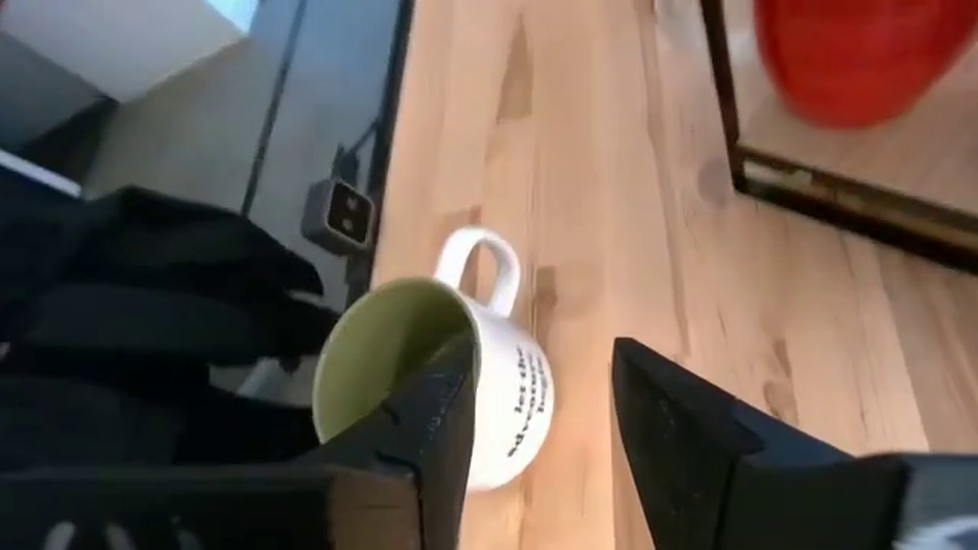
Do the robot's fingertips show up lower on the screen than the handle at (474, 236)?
yes
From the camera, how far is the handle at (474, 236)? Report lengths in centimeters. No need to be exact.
26 cm
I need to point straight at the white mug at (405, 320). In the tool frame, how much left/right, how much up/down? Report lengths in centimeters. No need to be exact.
6 cm left, then 6 cm down
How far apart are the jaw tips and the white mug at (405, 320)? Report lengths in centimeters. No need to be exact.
18 cm
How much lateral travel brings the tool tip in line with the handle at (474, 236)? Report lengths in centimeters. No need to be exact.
2 cm left
